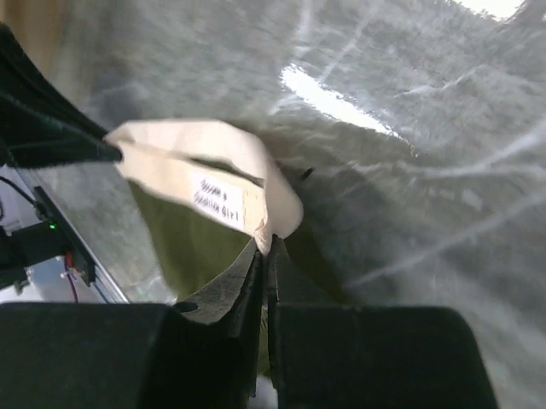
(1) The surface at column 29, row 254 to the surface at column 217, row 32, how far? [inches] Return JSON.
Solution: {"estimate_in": 19.6}
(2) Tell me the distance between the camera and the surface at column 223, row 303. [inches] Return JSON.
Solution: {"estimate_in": 3.0}
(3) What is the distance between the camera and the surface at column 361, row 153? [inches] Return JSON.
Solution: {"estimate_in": 6.5}
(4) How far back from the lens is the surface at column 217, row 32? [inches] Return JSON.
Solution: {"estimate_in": 7.9}
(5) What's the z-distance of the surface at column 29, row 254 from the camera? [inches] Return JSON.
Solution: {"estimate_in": 20.0}
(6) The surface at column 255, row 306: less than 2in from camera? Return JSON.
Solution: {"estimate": false}
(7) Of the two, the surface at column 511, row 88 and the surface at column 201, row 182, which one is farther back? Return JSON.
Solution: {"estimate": "surface at column 201, row 182"}
